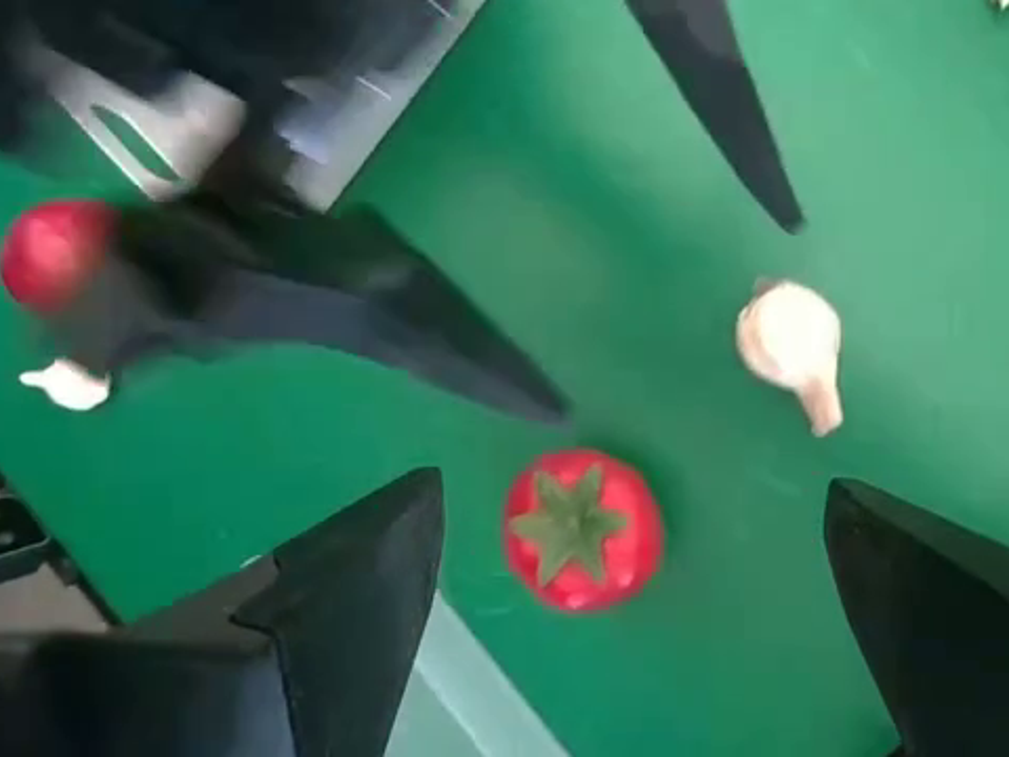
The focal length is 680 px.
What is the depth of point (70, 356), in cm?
14.1
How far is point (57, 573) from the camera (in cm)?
42.9
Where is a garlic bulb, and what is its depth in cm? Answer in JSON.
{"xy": [789, 329], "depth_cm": 26.5}
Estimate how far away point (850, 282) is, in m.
0.291
